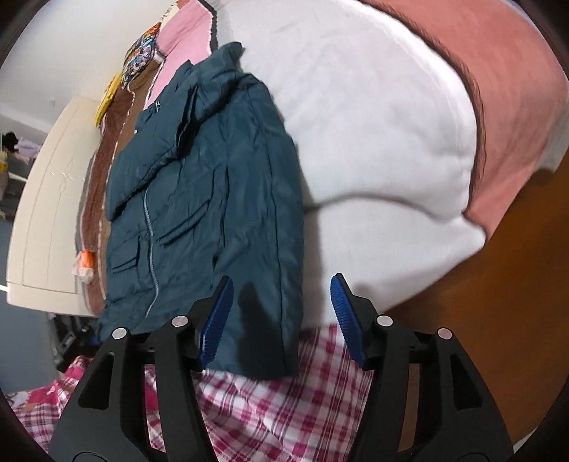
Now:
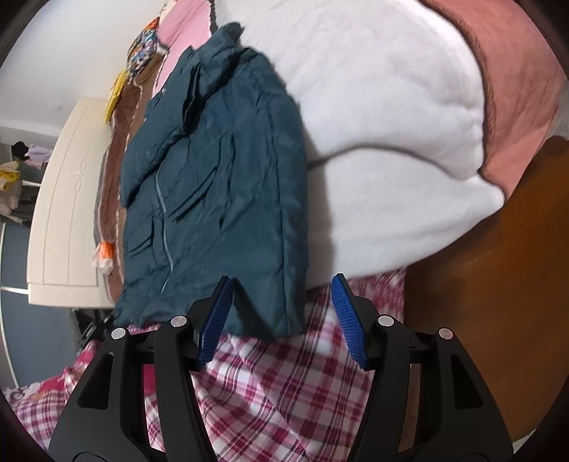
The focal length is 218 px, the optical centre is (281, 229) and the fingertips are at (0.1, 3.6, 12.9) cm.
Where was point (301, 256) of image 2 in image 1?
[297, 312]
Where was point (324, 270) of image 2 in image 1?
[314, 316]
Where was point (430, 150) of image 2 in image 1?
[420, 199]
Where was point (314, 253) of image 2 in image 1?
[304, 300]
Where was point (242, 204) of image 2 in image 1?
[236, 247]
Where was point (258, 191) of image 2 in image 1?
[254, 237]
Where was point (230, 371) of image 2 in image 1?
[226, 398]
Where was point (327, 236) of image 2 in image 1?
[317, 285]
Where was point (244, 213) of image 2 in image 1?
[239, 256]
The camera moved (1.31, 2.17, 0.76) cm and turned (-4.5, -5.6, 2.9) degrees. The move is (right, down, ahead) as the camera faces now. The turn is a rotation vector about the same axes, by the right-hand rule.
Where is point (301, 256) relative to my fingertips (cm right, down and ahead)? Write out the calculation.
Same point in image 1: (297, 312)
Lens distortion: too large to triangulate
Estimated depth ~ 12.6 cm
Right of the camera = (x - centre x) * depth / focal length = (301 - 281) * 12.6 / 218 = 1.2 cm
Down from the camera = (y - centre y) * depth / focal length = (256 - 229) * 12.6 / 218 = 1.6 cm
From the fingertips = (right, down, depth) - fingertips = (1.2, 1.6, 12.6) - (0.1, 3.6, 12.9) = (1.1, -2.0, -0.3) cm
Between the fingers? no
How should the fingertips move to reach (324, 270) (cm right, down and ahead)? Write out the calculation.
Same point in image 1: (314, 316)
Lens distortion: too large to triangulate
Estimated depth ~ 15.3 cm
Right of the camera ~ 3.2 cm
Down from the camera ~ 3.0 cm
From the fingertips = (right, down, depth) - fingertips = (3.2, 3.0, 15.3) - (0.1, 3.6, 12.9) = (3.1, -0.6, 2.4) cm
Between the fingers? no
